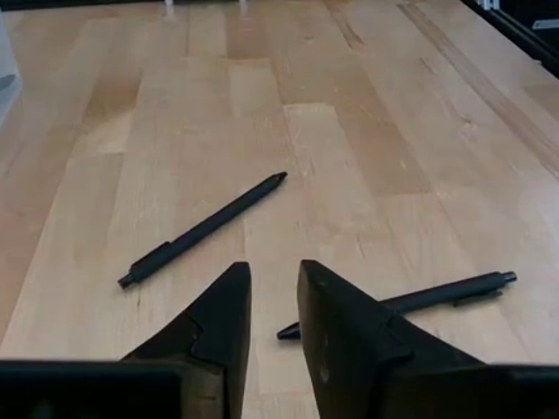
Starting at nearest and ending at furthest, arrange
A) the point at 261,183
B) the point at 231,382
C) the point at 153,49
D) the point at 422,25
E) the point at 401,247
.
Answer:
the point at 231,382
the point at 401,247
the point at 261,183
the point at 153,49
the point at 422,25

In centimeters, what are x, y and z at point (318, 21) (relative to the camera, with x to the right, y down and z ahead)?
(4.6, -23.2, 51.9)

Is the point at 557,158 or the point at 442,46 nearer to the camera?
the point at 557,158

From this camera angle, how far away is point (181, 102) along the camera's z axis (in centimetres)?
38.5

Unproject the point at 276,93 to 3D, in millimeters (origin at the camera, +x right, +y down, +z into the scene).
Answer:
(-4, -111, 399)

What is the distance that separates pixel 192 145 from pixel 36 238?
0.451ft

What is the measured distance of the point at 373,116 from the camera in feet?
1.23

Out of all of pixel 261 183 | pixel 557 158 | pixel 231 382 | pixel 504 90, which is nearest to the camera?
pixel 231 382

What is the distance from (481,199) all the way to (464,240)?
0.144 ft

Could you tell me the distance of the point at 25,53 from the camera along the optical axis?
0.45m

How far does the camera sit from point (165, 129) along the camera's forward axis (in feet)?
1.16

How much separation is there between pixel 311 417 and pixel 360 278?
3.38 inches

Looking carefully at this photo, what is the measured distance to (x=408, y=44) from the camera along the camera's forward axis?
477 mm

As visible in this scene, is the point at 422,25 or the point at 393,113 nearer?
the point at 393,113

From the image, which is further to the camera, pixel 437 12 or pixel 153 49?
pixel 437 12

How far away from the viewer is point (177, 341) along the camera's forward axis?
0.206 feet

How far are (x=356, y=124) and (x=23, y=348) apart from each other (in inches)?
11.61

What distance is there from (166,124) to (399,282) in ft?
0.76

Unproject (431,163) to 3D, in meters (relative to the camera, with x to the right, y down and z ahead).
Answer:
(0.114, -0.035, 0.330)

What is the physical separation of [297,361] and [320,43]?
1.237 ft

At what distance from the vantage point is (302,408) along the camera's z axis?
0.20m

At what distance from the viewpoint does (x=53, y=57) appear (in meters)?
0.45

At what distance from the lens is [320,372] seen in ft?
0.28
